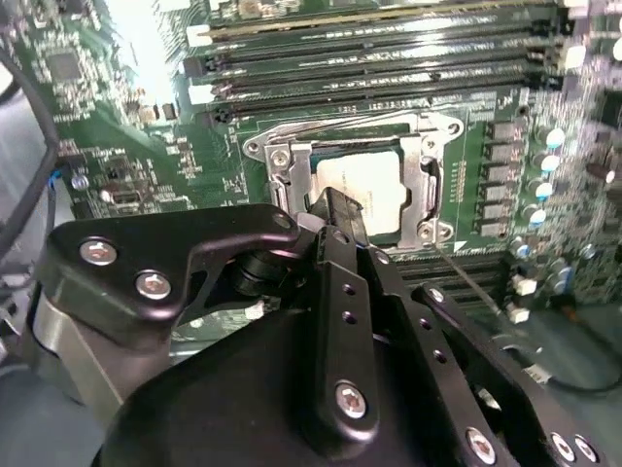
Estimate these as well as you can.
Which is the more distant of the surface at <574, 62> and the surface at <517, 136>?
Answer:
surface at <517, 136>
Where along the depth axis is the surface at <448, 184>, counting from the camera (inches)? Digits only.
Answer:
7.6
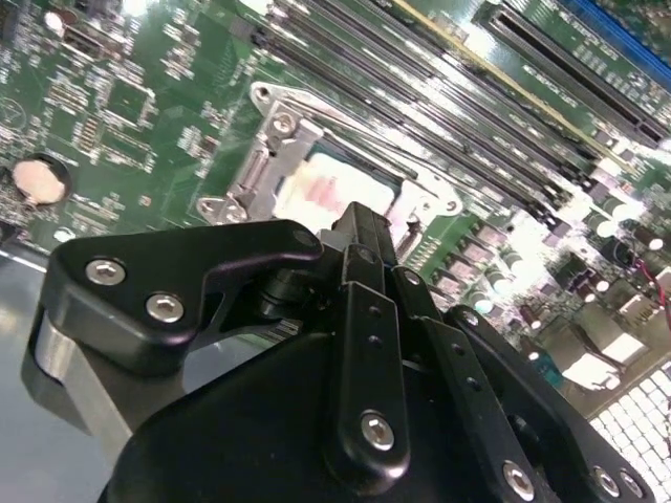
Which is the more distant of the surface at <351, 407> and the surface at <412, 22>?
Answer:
surface at <412, 22>
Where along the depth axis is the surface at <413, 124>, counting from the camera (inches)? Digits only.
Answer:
6.7
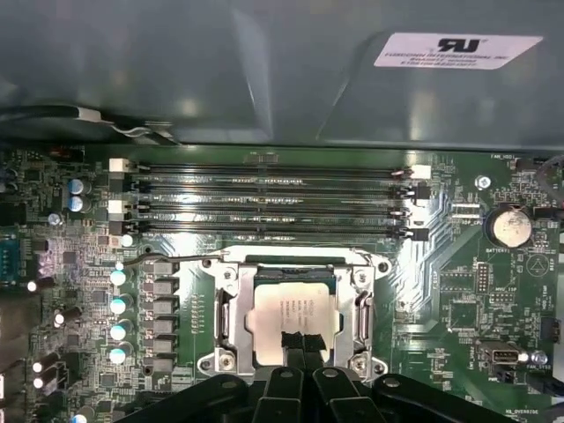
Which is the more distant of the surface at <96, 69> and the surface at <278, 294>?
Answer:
surface at <278, 294>
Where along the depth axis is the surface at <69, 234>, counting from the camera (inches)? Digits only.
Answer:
7.5
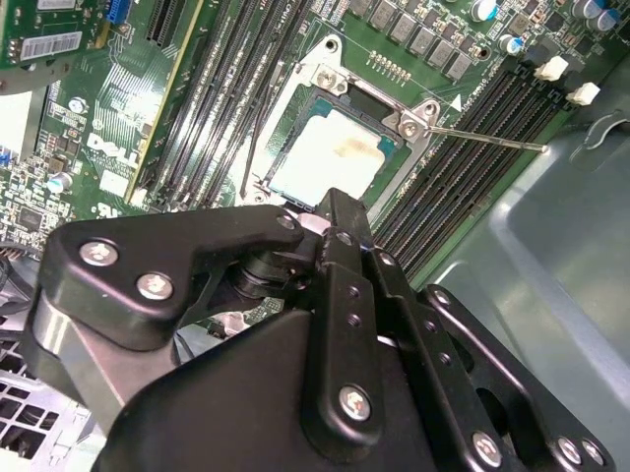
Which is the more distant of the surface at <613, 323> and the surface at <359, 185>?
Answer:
surface at <359, 185>
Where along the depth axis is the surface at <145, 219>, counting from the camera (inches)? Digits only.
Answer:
3.3
